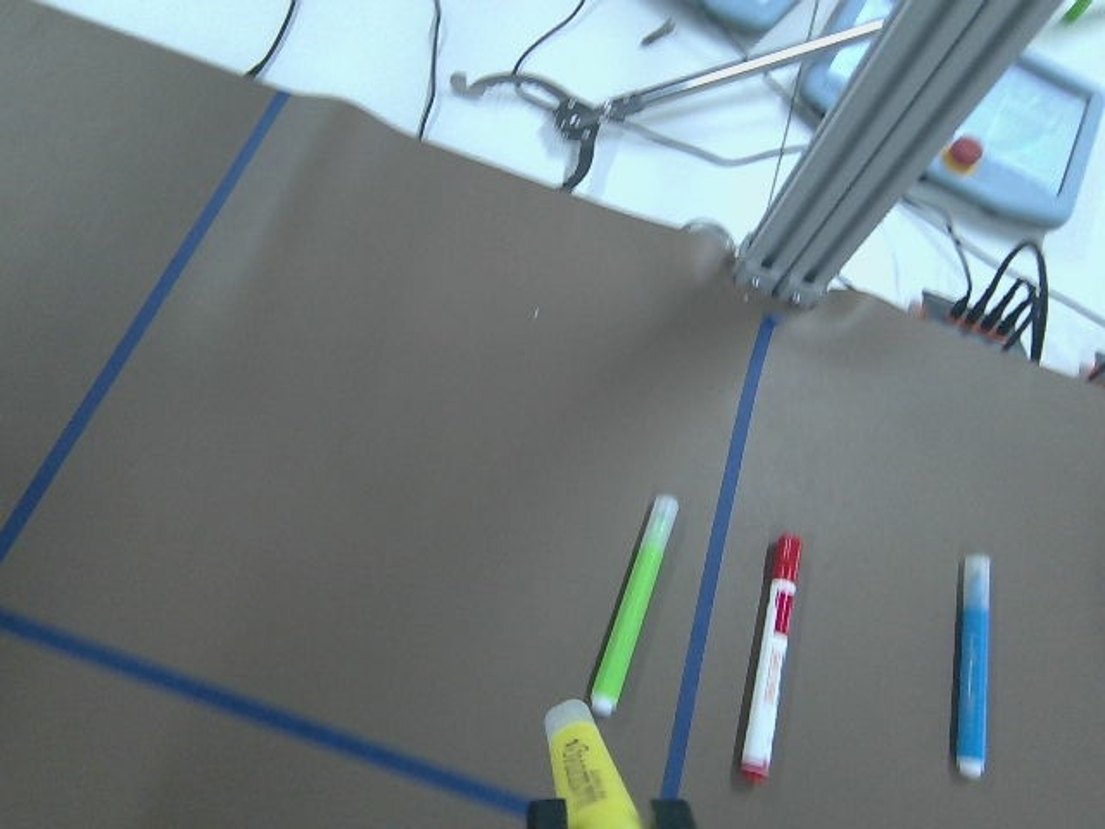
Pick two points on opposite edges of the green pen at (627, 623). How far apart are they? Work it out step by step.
Physical size: about 14.3 cm
Edge pixels: (598, 713), (671, 495)
Size in pixels = sqrt((671 - 598)^2 + (713 - 495)^2) = 230 px
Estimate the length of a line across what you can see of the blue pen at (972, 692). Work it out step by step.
Physical size: about 14.0 cm
Edge pixels: (971, 778), (976, 555)
Size in pixels = sqrt((976 - 971)^2 + (778 - 555)^2) = 223 px
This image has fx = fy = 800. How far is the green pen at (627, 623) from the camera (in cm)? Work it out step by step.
Distance = focal length * physical size / size in pixels = 800 * 14.3 / 230 = 49.7 cm
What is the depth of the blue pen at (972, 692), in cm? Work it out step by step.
Distance = focal length * physical size / size in pixels = 800 * 14.0 / 223 = 50.2 cm
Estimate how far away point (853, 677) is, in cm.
49.8
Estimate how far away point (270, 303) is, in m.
0.537
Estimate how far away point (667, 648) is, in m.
0.487
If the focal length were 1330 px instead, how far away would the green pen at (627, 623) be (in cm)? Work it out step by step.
Distance = focal length * physical size / size in pixels = 1330 * 14.3 / 230 = 82.7 cm
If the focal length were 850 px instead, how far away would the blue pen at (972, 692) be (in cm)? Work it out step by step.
Distance = focal length * physical size / size in pixels = 850 * 14.0 / 223 = 53.4 cm
